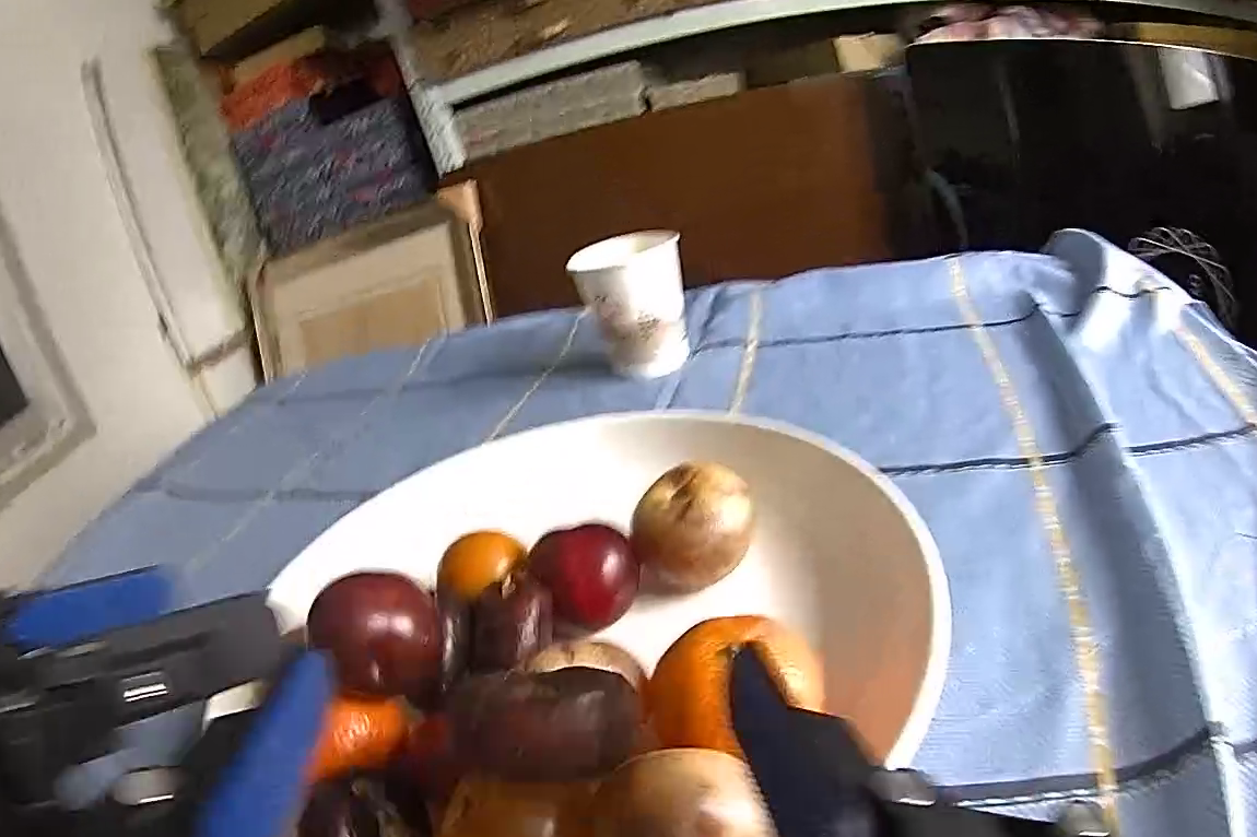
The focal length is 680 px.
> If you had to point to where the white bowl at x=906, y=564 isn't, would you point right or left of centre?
left
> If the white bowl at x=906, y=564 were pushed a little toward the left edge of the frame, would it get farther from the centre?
no
